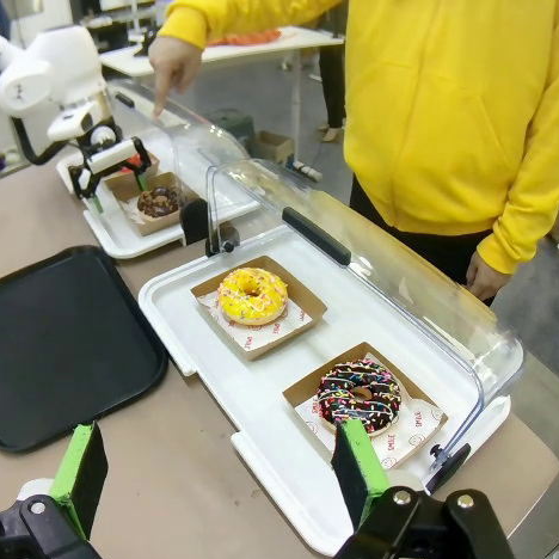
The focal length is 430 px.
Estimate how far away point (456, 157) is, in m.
0.592
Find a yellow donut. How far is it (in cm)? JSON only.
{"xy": [252, 293], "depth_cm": 58.3}
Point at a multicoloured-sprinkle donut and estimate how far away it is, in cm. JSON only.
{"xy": [374, 403], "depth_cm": 43.9}
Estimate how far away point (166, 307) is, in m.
0.604
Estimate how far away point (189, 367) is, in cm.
50.5
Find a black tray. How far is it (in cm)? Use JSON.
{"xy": [63, 349], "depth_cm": 56.2}
